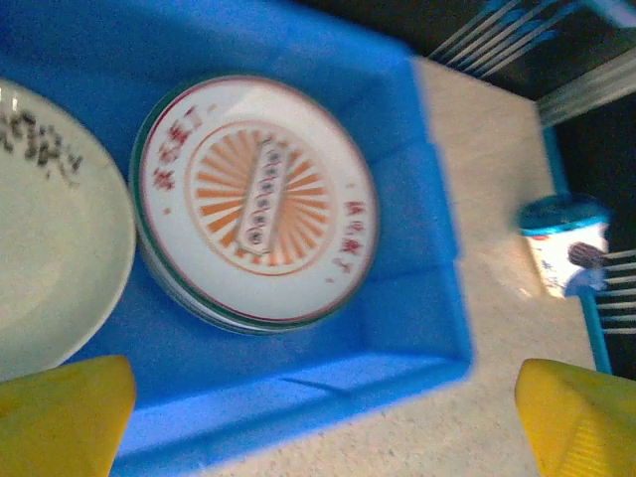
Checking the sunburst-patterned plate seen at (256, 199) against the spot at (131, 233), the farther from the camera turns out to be the sunburst-patterned plate seen at (256, 199).
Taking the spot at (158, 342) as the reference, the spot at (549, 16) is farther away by 20.9 centimeters.
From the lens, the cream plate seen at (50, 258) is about 19.5 centimeters away.
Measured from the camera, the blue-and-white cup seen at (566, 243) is 44.7 centimeters away.
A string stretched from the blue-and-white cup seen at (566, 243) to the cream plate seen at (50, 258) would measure 49.5 centimeters.
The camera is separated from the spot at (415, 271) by 26.8 centimeters.
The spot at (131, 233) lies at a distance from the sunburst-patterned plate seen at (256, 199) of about 8.6 centimeters.
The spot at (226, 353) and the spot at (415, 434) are 19.2 centimeters apart.
